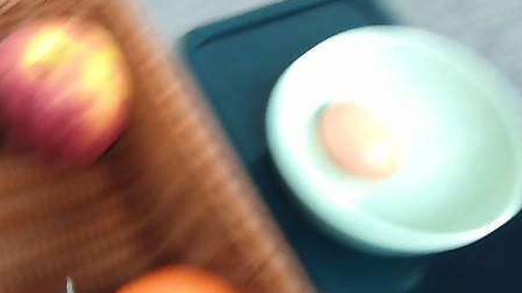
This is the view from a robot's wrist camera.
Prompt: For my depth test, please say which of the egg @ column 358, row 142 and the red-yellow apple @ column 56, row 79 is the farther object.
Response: the egg

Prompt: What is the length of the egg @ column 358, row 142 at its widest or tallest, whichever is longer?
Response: 6.2 centimetres

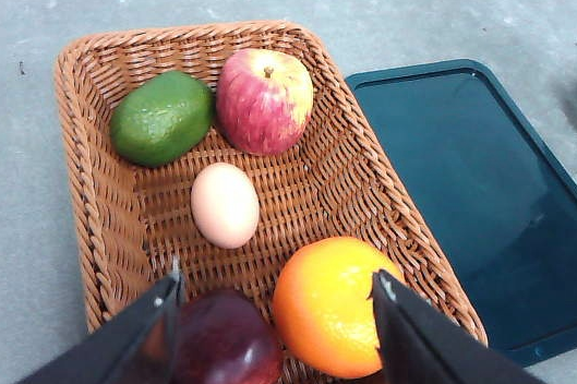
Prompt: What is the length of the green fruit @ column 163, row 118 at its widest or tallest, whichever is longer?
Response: 7.8 centimetres

